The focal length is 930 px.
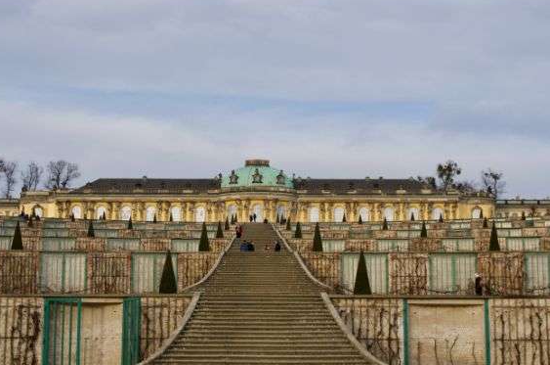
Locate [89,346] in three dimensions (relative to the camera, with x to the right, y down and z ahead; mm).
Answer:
(-5104, 4514, 25494)

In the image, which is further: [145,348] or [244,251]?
[244,251]

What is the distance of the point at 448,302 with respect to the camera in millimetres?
26296

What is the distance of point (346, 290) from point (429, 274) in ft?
9.74

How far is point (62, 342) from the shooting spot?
2539 centimetres

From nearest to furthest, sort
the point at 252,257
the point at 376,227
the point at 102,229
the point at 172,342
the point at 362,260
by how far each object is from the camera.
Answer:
the point at 172,342, the point at 362,260, the point at 252,257, the point at 102,229, the point at 376,227

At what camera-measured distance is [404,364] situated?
85.6 feet

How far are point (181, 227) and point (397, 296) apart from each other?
3934 centimetres

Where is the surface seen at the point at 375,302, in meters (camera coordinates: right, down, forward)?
(2.88, 3.44, 26.68)

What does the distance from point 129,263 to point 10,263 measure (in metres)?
4.19

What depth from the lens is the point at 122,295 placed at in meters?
25.8

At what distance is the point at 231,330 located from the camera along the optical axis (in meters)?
25.8

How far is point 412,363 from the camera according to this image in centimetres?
2613

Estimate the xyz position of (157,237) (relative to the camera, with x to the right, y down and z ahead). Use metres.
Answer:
(-5.80, 2.71, 45.97)

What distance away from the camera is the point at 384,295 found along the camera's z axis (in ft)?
87.2

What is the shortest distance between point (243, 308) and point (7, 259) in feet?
31.9

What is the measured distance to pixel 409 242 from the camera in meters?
42.3

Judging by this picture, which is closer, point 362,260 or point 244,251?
point 362,260

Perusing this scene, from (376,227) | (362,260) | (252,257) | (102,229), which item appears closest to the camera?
(362,260)

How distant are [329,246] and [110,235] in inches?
574

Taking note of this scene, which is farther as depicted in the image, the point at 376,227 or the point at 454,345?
the point at 376,227

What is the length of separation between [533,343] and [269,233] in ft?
124

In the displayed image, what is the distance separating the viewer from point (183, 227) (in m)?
64.7
